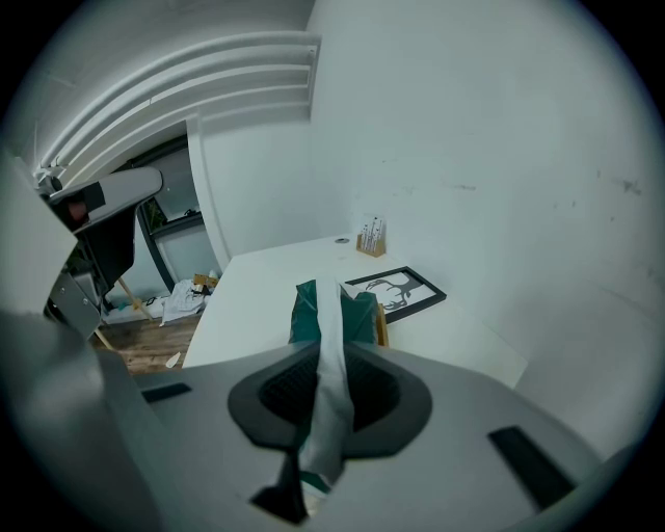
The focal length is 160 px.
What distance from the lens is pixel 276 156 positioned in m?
1.04

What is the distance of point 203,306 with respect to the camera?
1.20m

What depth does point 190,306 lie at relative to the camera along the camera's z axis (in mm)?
1123

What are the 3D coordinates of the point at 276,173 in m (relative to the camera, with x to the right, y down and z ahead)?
(-0.443, -0.710, 1.093)

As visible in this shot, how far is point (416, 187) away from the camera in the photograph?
0.34 metres

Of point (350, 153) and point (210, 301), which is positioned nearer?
point (210, 301)

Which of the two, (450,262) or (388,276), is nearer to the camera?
(450,262)

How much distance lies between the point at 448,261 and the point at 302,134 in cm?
135.7

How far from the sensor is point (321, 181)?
3.433ft

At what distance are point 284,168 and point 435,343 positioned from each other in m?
1.37

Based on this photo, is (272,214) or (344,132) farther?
(272,214)

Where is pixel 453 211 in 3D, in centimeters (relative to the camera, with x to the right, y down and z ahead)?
(24.6, -10.5, 26.3)

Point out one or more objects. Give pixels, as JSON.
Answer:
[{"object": "white tissue", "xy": [329, 313]}]

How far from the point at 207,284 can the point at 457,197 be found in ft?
5.93

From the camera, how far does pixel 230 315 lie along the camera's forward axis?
0.32 m

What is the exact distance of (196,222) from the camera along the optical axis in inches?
46.72

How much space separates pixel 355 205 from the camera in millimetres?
671

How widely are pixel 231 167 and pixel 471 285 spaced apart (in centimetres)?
148.4
